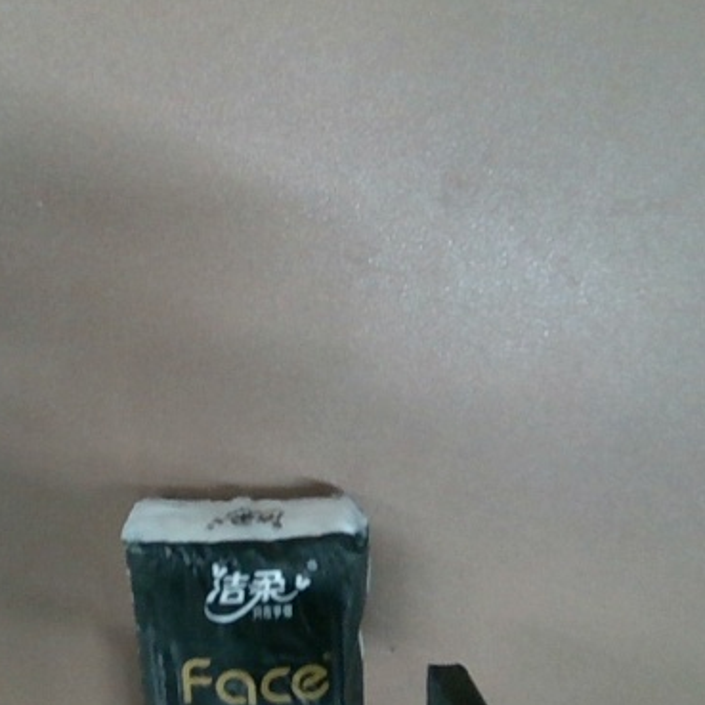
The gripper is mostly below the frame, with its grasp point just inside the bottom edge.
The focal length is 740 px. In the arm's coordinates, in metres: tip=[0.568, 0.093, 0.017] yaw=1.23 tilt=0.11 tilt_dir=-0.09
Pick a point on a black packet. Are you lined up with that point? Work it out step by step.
Black packet: pixel (249, 681)
Going straight down, the gripper lands at: (210, 681)
Offset right in the picture ≈ 0.008 m
Offset up in the picture ≈ 0.006 m
Picture right, in the arm's axes = (cos(yaw), sin(yaw)) = (cos(1.23), sin(1.23)) = (0.334, 0.942)
Picture up, in the arm's axes = (-sin(yaw), cos(yaw)) = (-0.942, 0.334)
Move = offset right × picture right + offset up × picture up = 0.008 × (0.334, 0.942) + 0.006 × (-0.942, 0.334) = (-0.003, 0.010) m
Target = tip + move = (0.568, 0.093) + (-0.003, 0.010) = (0.565, 0.103) m
Distance to move = √((-0.003)² + 0.010²) = 0.010 m
Lined up (within 0.02 m)? 0.010 < 0.02, so yes
